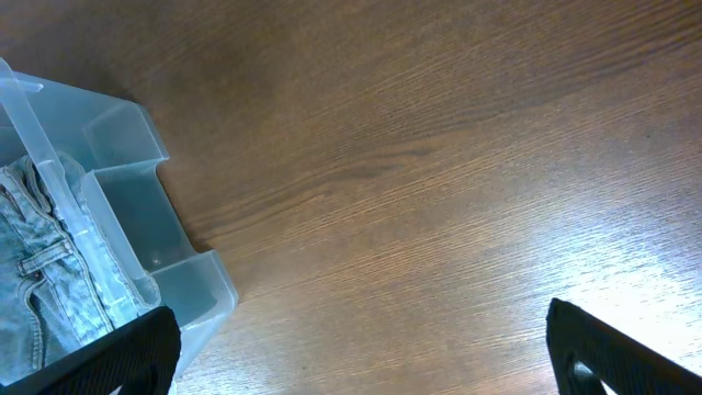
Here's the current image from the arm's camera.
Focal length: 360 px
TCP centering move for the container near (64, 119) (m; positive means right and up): -0.251, 0.004
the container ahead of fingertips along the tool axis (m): 0.237
